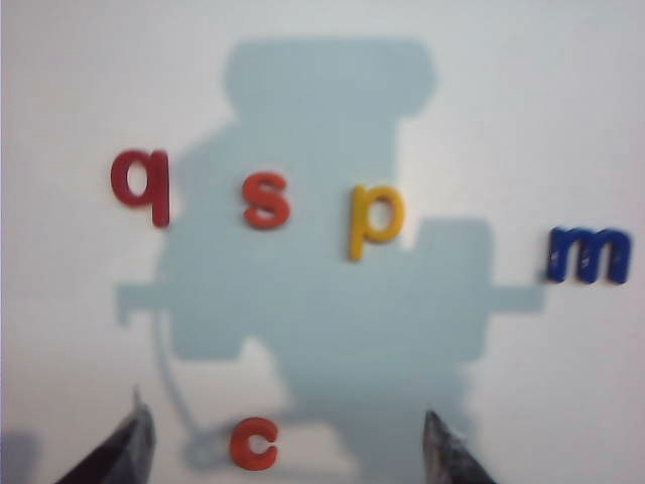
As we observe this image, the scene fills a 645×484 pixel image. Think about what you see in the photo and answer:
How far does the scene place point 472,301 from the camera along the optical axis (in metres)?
0.205

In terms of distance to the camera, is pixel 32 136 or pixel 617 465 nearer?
pixel 32 136

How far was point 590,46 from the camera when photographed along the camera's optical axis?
0.188 m

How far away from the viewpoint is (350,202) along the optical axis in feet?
0.653

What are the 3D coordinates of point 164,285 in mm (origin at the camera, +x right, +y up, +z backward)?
(-73, -20, -206)

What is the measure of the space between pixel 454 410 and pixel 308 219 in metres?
0.111

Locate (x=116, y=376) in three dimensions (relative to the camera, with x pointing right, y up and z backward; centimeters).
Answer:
(-9.8, -6.3, -21.2)

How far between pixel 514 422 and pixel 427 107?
0.149 meters

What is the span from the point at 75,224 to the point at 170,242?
1.66 inches

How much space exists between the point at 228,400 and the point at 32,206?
0.401 ft

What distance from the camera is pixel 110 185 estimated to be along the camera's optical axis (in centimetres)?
19.9

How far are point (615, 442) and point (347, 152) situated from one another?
184 millimetres

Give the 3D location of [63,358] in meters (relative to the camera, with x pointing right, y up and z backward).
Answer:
(-0.121, -0.054, -0.211)

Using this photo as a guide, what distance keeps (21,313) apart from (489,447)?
0.224 m

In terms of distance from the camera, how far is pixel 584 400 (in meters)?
0.212

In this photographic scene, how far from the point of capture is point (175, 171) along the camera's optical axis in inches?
7.78

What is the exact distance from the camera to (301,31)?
0.188 meters

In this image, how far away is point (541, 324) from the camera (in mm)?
207

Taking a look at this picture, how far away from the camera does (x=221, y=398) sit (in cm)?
21.4
